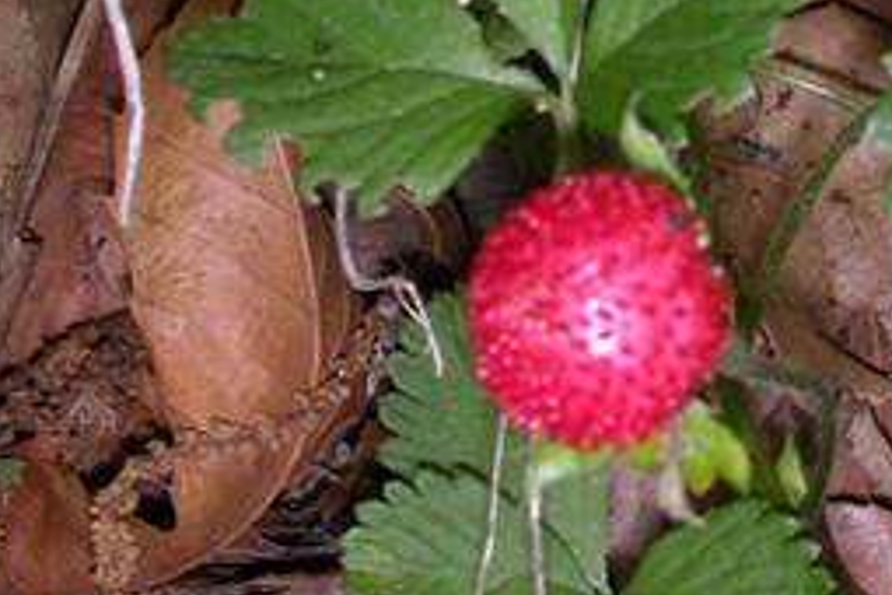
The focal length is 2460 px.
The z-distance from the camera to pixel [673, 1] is 12.6cm.
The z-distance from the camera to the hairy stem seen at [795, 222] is 14.0cm.
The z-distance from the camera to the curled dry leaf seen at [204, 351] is 15.2cm.
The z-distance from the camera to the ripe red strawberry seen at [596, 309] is 10.9cm.
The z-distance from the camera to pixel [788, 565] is 13.6cm.
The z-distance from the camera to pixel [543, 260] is 11.0cm.
